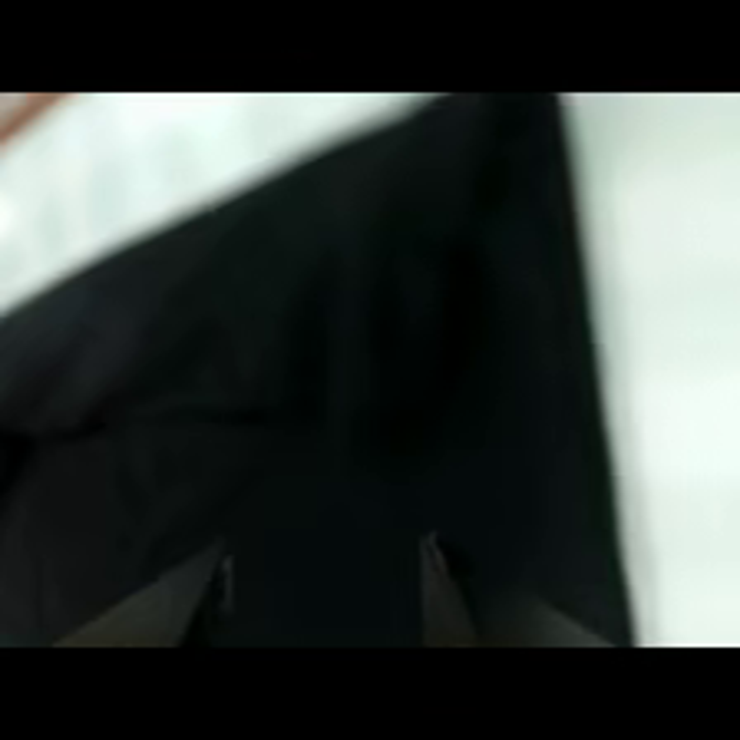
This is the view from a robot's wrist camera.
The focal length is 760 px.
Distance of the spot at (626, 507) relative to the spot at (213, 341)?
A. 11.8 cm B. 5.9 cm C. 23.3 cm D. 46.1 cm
C.
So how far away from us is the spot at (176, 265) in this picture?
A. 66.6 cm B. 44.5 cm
B.
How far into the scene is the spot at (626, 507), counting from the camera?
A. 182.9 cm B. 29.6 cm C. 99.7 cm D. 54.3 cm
B.
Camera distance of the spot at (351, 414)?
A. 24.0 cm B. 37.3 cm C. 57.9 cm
B.
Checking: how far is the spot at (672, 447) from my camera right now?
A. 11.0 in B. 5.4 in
A.
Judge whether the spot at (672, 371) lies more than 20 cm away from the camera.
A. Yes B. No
A.
